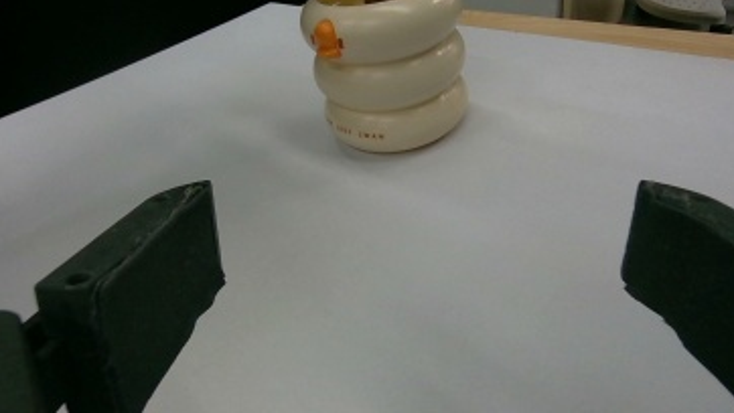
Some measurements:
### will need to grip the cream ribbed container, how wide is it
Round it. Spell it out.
Four inches

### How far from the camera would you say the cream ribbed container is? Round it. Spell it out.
Ten inches

